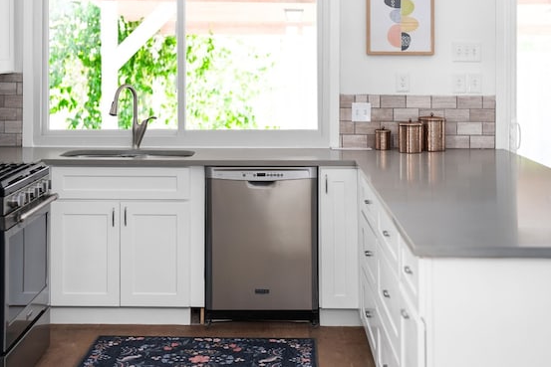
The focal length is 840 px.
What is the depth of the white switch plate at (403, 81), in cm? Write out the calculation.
Opposite edges: (403, 73), (403, 93)
Real size ≈ 11.2 cm
Apparent size = 93 − 73 = 20 px
Depth = focal length × real size ÷ apparent size = 840 × 11.2 ÷ 20 = 470.4 cm
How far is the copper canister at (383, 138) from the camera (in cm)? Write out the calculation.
Opposite edges: (382, 126), (382, 150)
Real size ≈ 13.2 cm
Apparent size = 150 − 126 = 24 px
Depth = focal length × real size ÷ apparent size = 840 × 13.2 ÷ 24 = 462.0 cm
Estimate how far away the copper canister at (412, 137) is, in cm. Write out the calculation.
Opposite edges: (410, 119), (410, 154)
Real size ≈ 18.3 cm
Apparent size = 154 − 119 = 35 px
Depth = focal length × real size ÷ apparent size = 840 × 18.3 ÷ 35 = 439.2 cm
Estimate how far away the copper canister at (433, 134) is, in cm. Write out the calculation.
Opposite edges: (431, 112), (431, 152)
Real size ≈ 21.2 cm
Apparent size = 152 − 112 = 40 px
Depth = focal length × real size ÷ apparent size = 840 × 21.2 ÷ 40 = 445.2 cm
